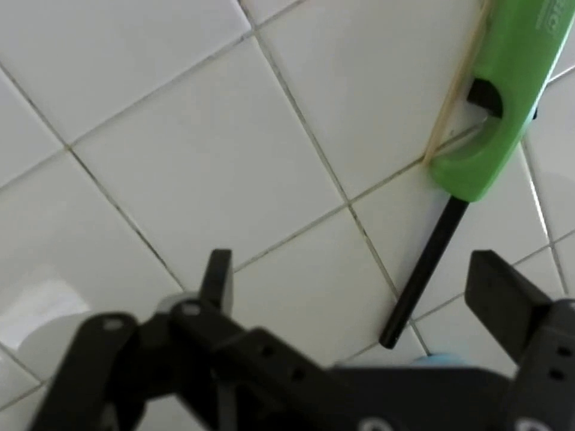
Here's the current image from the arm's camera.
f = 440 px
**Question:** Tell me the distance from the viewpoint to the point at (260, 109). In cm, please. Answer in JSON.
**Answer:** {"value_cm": 23.4}

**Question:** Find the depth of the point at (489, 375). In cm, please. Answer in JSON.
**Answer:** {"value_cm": 9.6}

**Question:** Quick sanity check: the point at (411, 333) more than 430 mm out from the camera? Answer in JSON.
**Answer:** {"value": false}

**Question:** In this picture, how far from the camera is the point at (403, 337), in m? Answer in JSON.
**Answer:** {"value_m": 0.324}

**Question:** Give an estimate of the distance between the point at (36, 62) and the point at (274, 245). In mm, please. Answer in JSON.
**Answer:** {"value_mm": 158}

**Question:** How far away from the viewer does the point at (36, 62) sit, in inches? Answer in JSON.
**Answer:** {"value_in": 8.0}

